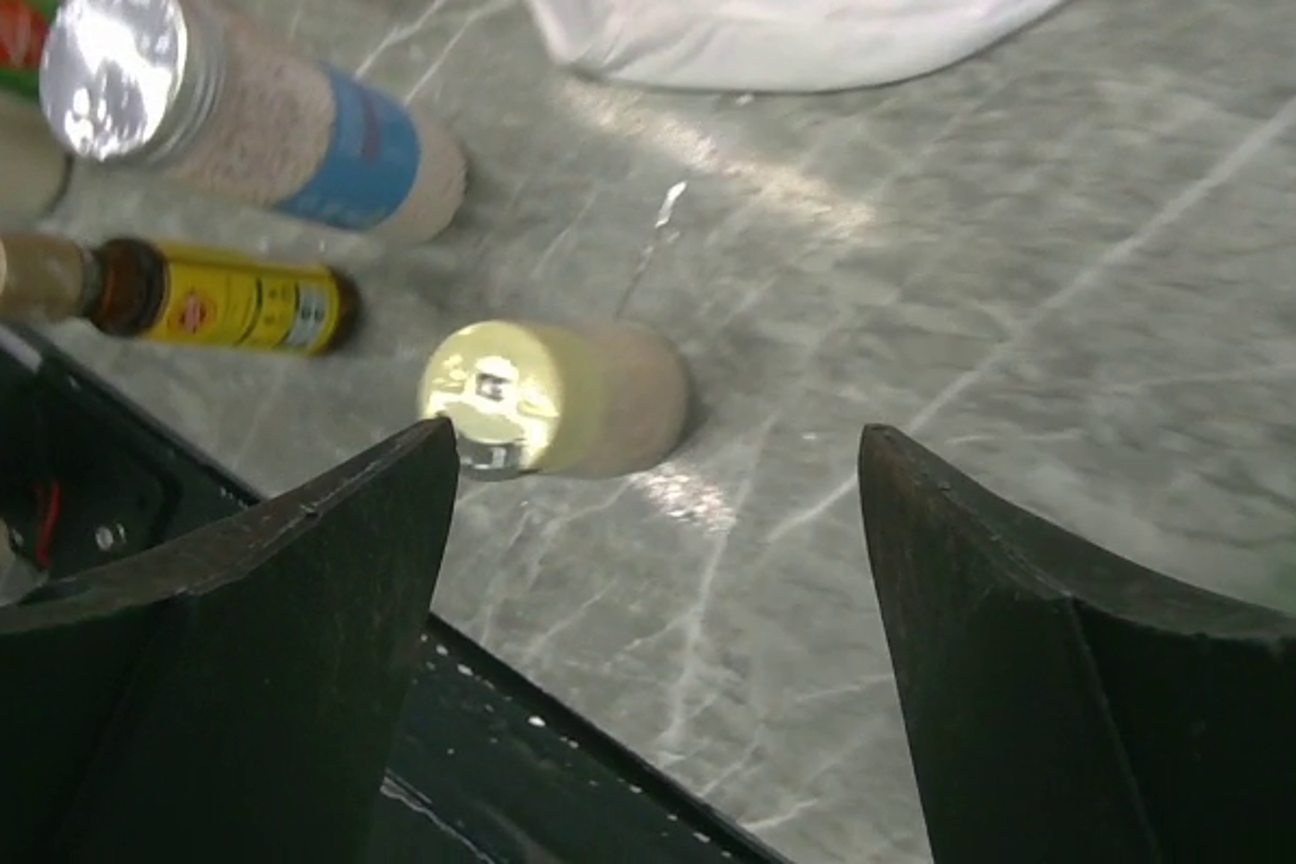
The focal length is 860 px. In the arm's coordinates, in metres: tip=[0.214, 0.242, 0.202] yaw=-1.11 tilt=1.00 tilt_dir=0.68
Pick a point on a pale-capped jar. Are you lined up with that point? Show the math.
Pale-capped jar: pixel (548, 398)
Spot straight below the gripper: (835, 429)
Error right in the image ~ -0.062 m
Error up in the image ~ 0.010 m
Image right, in the arm's axes = (cos(yaw), sin(yaw)) = (cos(-1.11), sin(-1.11)) = (0.445, -0.896)
Image up, in the arm's axes = (-sin(yaw), cos(yaw)) = (0.896, 0.445)
Move = error right * image right + error up * image up = -0.062 * (0.445, -0.896) + 0.010 * (0.896, 0.445) = (-0.019, 0.060) m
Goal = tip + move = (0.214, 0.242) + (-0.019, 0.060) = (0.195, 0.302) m
Length of the move = sqrt((-0.019)**2 + 0.060**2) = 0.063 m
Lined up (within 0.02 m)? 0.063 >= 0.02, so no
